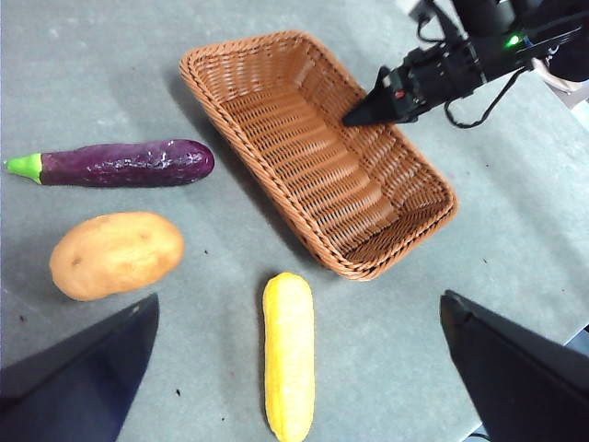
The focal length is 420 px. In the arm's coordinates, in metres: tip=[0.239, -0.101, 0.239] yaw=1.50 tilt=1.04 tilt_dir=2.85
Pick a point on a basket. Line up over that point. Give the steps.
Basket: pixel (277, 64)
Going straight down, the gripper lands at: (194, 437)
Error right in the picture ≈ 0.035 m
Error up in the picture ≈ 0.411 m
Picture right, in the arm's axes = (cos(yaw), sin(yaw)) = (cos(1.50), sin(1.50)) = (0.071, 0.997)
Picture up, in the arm's axes = (-sin(yaw), cos(yaw)) = (-0.997, 0.071)
Move = error right * picture right + error up * picture up = 0.035 * (0.071, 0.997) + 0.411 * (-0.997, 0.071) = (-0.407, 0.064) m
Target = tip + move = (0.239, -0.101) + (-0.407, 0.064) = (-0.168, -0.037) m
Distance to move = sqrt((-0.407)^2 + 0.064^2) = 0.412 m
Already lined up (within 0.02 m)? 0.412 >= 0.02, so no
